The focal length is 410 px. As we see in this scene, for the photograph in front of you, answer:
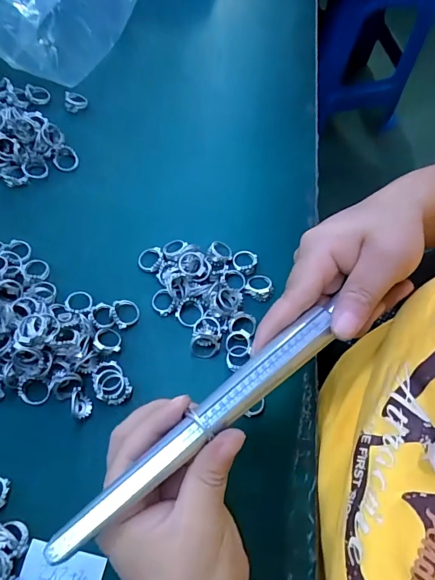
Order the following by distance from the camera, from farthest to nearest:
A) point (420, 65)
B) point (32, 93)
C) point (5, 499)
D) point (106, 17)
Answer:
point (420, 65)
point (106, 17)
point (32, 93)
point (5, 499)

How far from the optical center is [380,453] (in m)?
0.207

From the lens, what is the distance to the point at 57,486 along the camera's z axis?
0.288 metres

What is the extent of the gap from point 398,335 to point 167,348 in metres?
0.175

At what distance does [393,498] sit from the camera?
18.7 cm

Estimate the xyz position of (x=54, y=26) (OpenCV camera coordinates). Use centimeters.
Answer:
(-18.7, -30.3, 46.5)

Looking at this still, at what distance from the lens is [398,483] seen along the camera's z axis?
190 mm

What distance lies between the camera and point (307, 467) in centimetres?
29.7

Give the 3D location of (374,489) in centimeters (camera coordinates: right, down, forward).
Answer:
(7.6, 9.7, 19.6)

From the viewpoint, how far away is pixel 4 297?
1.080 feet

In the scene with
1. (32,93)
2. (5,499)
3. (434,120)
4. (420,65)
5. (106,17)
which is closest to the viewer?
(5,499)

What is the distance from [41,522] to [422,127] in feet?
4.692

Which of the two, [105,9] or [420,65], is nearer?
[105,9]

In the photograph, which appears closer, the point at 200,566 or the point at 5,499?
the point at 200,566

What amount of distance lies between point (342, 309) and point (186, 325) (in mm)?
142

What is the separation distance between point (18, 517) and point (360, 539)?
0.222 m

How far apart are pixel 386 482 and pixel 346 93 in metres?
1.079

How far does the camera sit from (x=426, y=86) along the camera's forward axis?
1.177 meters

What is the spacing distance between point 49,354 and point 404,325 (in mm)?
247

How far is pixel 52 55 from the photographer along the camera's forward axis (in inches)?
17.51

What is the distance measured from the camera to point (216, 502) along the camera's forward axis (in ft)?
0.653

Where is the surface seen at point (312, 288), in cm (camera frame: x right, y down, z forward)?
(5.6, -0.1, 24.0)

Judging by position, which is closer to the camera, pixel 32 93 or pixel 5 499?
pixel 5 499
